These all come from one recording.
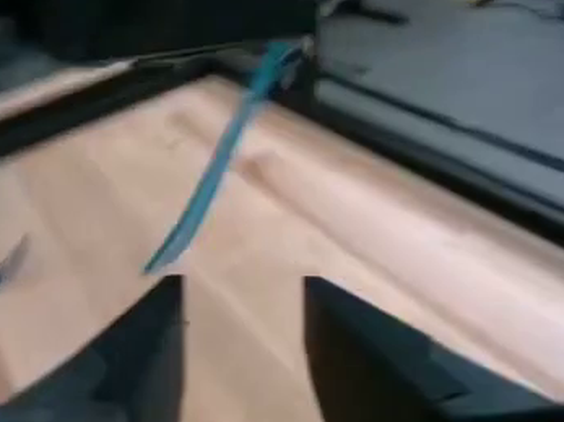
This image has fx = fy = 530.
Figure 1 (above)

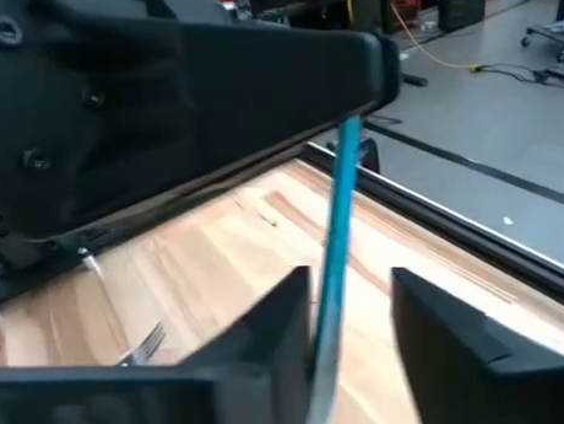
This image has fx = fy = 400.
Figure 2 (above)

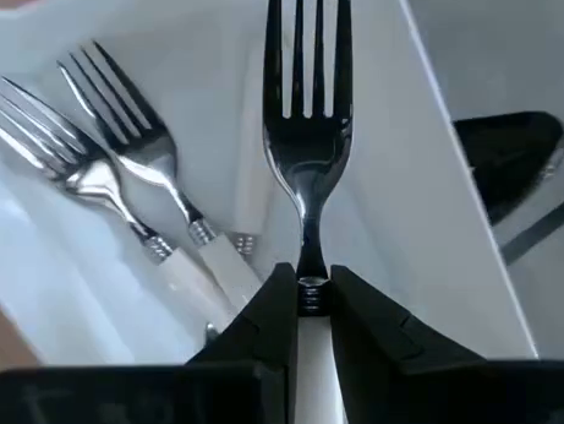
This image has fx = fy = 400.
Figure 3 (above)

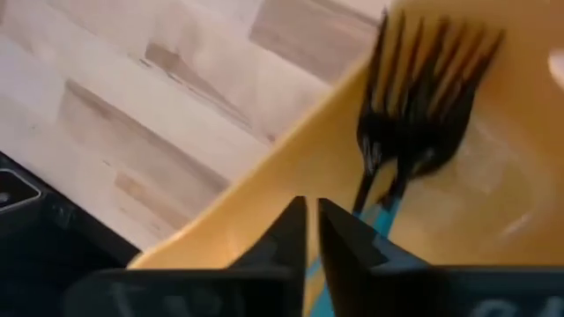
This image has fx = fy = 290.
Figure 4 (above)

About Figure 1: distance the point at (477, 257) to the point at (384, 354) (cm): 29.7
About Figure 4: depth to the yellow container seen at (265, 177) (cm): 19.0
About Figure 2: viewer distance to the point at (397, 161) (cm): 223.6
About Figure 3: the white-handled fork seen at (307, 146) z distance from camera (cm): 10.2
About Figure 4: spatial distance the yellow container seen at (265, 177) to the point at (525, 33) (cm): 15.9
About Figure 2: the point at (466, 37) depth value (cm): 378.5
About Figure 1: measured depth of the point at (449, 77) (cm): 258.3
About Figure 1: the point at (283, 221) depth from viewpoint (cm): 39.5
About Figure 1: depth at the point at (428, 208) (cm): 39.3
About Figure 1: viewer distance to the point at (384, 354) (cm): 7.4
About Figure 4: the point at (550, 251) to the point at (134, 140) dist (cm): 27.2
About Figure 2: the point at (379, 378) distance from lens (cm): 29.8
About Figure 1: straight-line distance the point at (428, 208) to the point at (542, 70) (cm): 246.4
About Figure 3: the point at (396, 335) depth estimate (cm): 6.7
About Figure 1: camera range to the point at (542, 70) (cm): 253.6
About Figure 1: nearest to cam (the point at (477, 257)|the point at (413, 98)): point at (477, 257)
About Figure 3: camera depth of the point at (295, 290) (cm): 8.7
